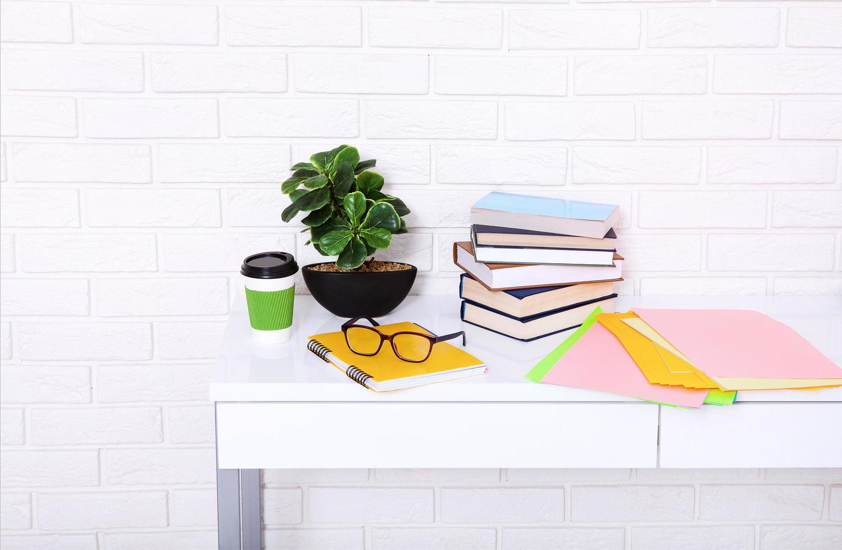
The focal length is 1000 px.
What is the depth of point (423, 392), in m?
1.298
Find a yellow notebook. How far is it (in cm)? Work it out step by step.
Position in the image: (393, 366)
Edges: (307, 347), (484, 369)
Apparent span = sqrt((484 - 307)^2 + (369 - 347)^2) = 178 px
Real span: about 23.6 cm
Distance from the camera = focal length * real span / apparent span = 1000 * 23.6 / 178 = 132.6 cm
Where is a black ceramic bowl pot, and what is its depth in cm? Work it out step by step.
Position in the image: (359, 290)
Edges: (307, 288), (408, 291)
Apparent span = sqrt((408 - 307)^2 + (291 - 288)^2) = 101 px
Real span: about 15.4 cm
Distance from the camera = focal length * real span / apparent span = 1000 * 15.4 / 101 = 152.5 cm
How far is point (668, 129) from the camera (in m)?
1.689
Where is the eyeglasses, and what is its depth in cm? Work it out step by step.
Position in the image: (396, 340)
Edges: (342, 331), (463, 345)
Apparent span = sqrt((463 - 342)^2 + (345 - 331)^2) = 122 px
Real span: about 17.1 cm
Distance from the camera = focal length * real span / apparent span = 1000 * 17.1 / 122 = 140.2 cm
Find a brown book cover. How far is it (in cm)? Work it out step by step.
Position in the image: (509, 266)
Edges: (453, 261), (622, 279)
Apparent span = sqrt((622 - 453)^2 + (279 - 261)^2) = 170 px
Real span: about 27.1 cm
Distance from the camera = focal length * real span / apparent span = 1000 * 27.1 / 170 = 159.4 cm
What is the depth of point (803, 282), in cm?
174.9
